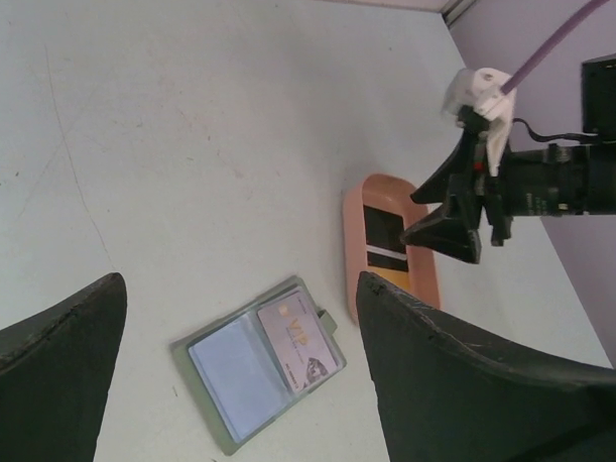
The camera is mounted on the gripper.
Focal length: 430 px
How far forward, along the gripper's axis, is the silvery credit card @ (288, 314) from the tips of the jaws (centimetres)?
13.3

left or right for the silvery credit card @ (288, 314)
right

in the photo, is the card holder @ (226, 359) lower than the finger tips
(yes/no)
yes

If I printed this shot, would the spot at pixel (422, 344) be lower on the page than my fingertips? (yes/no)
yes

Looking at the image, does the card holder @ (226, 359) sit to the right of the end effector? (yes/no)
no

